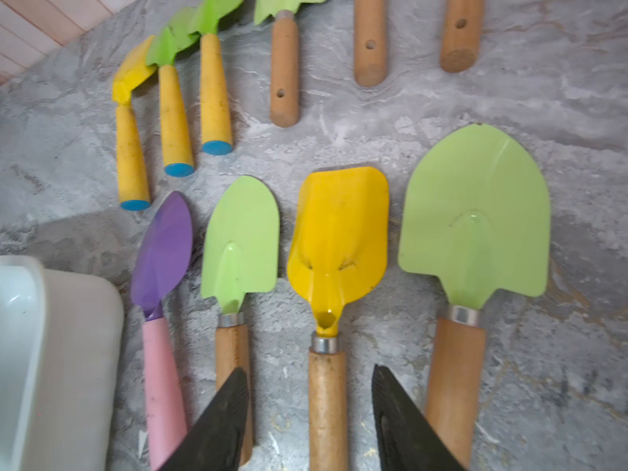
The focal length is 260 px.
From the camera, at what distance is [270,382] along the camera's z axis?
0.188 meters

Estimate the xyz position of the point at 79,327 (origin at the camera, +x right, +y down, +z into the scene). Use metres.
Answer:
(-0.182, 0.067, 0.203)

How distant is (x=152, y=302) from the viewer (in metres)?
0.205

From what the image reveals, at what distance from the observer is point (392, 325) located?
0.543 feet

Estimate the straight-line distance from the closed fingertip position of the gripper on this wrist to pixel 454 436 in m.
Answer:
0.084

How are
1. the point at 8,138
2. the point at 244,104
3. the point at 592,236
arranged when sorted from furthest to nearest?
the point at 8,138, the point at 244,104, the point at 592,236

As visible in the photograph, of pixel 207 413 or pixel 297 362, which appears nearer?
pixel 207 413

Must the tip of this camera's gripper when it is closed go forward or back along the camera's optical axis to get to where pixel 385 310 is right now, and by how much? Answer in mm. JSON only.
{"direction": "forward", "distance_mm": 73}

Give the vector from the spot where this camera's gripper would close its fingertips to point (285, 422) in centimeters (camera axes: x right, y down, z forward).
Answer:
(-1.9, 6.8, 8.3)

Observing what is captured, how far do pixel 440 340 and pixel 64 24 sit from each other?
653 mm

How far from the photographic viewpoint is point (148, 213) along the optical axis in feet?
0.871

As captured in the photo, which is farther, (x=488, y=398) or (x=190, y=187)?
(x=190, y=187)

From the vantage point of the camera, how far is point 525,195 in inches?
5.75

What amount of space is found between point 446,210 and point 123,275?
0.970 feet

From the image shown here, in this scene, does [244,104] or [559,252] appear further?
[244,104]

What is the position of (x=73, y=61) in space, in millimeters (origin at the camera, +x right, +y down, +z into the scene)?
(-361, -245, 390)

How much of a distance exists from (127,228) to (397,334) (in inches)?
10.93

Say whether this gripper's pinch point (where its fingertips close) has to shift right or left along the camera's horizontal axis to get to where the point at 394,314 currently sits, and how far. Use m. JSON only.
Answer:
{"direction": "right", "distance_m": 0.051}

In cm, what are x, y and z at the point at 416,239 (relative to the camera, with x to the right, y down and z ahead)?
(6.1, 0.2, 15.7)

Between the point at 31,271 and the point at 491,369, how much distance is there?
1.018 ft

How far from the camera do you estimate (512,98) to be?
0.531 ft

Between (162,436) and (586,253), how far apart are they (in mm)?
279

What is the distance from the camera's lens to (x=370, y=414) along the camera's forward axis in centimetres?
16.1

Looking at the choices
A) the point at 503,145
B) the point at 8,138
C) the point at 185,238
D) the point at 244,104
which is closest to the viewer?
the point at 503,145

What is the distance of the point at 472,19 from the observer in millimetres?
158

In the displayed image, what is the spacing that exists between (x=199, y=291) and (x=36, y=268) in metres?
0.113

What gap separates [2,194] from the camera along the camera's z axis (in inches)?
15.68
